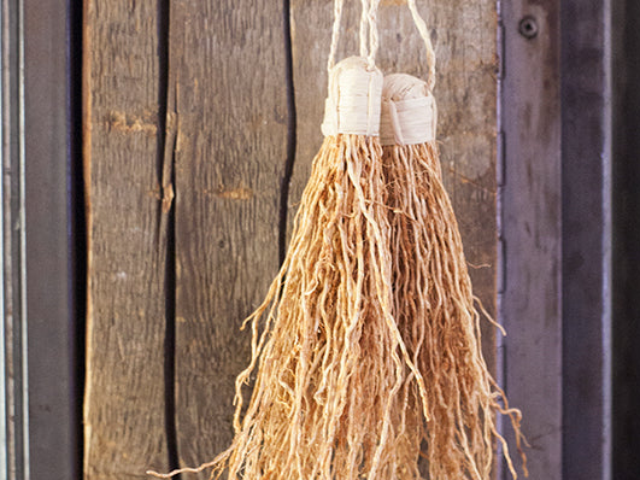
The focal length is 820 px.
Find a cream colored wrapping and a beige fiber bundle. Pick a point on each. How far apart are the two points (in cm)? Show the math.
Cream colored wrapping: at (353, 99), depth ≈ 35.2 cm
Beige fiber bundle: at (362, 350), depth ≈ 35.7 cm
Gap across the image ≈ 10.9 cm
Depth gap = 35.7 − 35.2 = 0.5 cm
Distance = √(gap across the image² + depth gap²) = √(10.9² + 0.5²) = 10.9 cm
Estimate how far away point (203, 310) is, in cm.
43.4
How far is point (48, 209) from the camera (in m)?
0.442
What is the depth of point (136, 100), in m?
0.440
